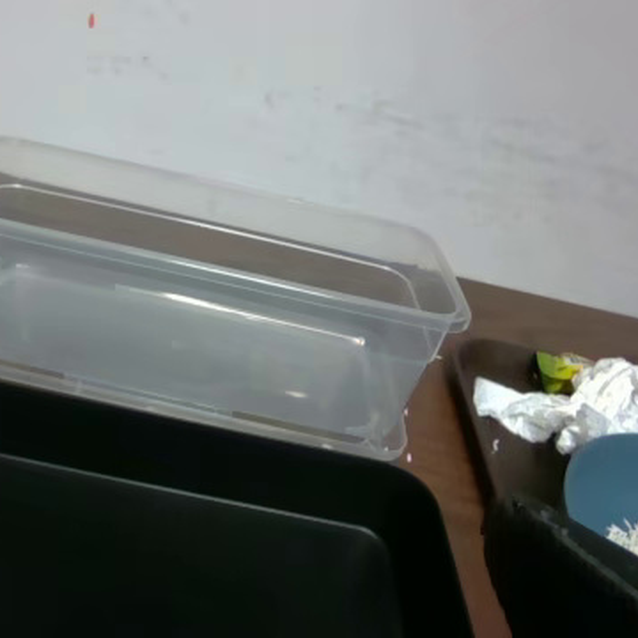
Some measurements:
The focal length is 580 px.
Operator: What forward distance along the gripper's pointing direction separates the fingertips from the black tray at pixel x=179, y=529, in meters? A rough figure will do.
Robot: Approximately 0.14 m
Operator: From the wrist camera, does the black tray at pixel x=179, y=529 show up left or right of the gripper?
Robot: Left
